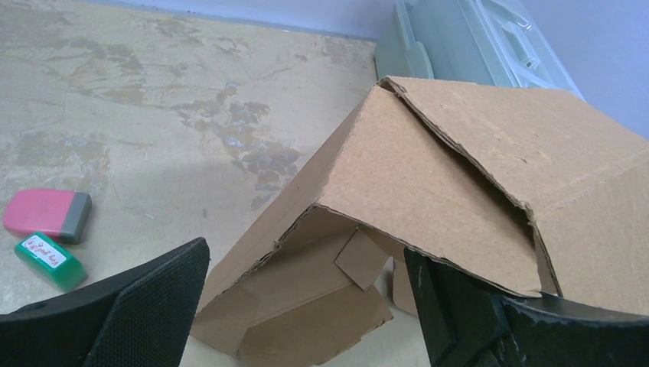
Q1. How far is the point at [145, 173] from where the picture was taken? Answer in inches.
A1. 14in

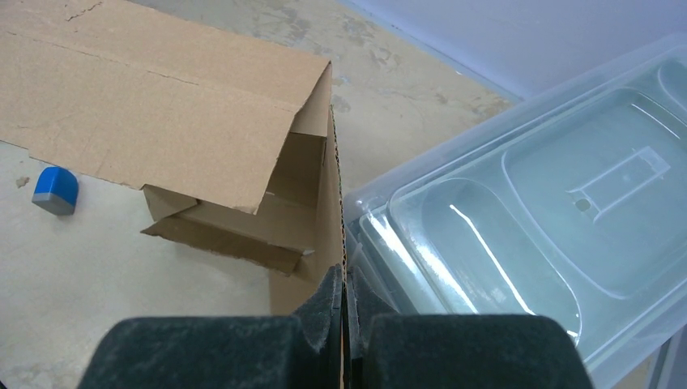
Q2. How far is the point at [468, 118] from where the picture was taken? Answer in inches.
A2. 22in

